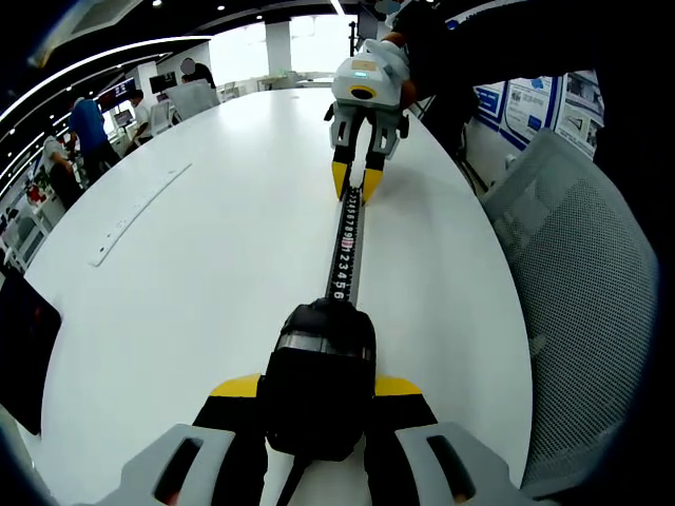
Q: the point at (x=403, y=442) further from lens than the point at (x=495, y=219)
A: No.
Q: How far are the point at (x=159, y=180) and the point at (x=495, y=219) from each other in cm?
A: 64.8
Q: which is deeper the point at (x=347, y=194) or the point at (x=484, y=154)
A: point at (x=484, y=154)
